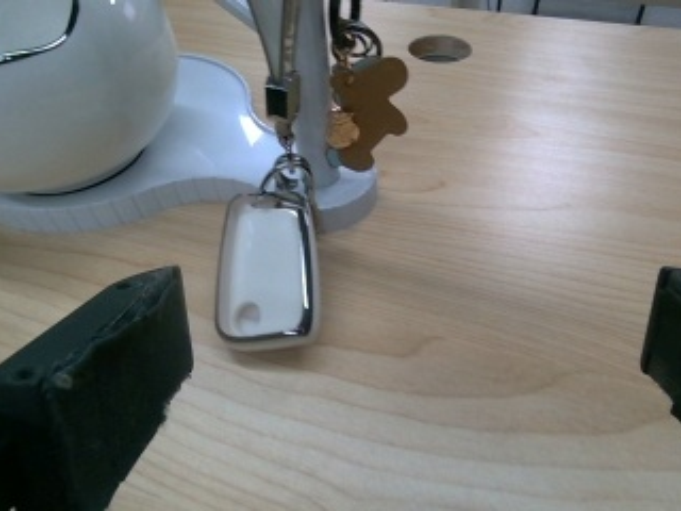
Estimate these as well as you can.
<question>Camera-wise, point [622, 275] or point [492, 45], which is closer?</question>
<answer>The closer one is point [622, 275].</answer>
<question>What's the camera's distance to the brown bear-shaped charm @ [371, 105]?</question>
<answer>20.4 cm from the camera.</answer>
<question>does point [196, 231] sit closer to the lens than point [545, 484] does
Write 1 for yes and 0 for no.</question>
<answer>0</answer>
<question>If I'm looking through this camera, how far away is point [3, 207]?</question>
<answer>Roughly 24.1 cm.</answer>
<question>In the actual world, point [545, 484] is how far from the brown bear-shaped charm @ [371, 105]?</question>
<answer>Roughly 16.2 cm in a straight line.</answer>
